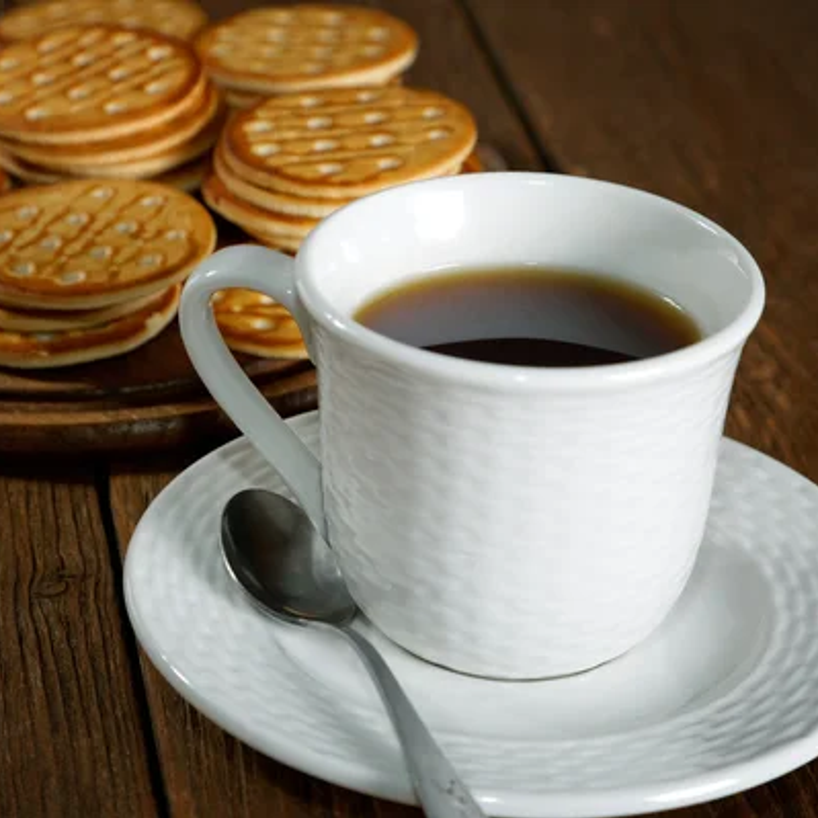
depth of the metal spoon ... 0.42 meters
farther from camera (the sandwich cookie at (x=78, y=244) vs the white coffee cup) ... The sandwich cookie
lens-to-pixel (x=7, y=737) distance ... 0.42 meters
Distance (the white coffee cup at (x=497, y=443), the metal spoon at (x=324, y=601)) ... 0.06 meters
distance from camera to the white saucer ... 0.39 meters
closer to camera (pixel (x=89, y=158) vs pixel (x=228, y=652)) ... Pixel (x=228, y=652)
viewer distance to the black coffee ... 0.43 meters
depth to pixel (x=380, y=64) ... 0.63 meters
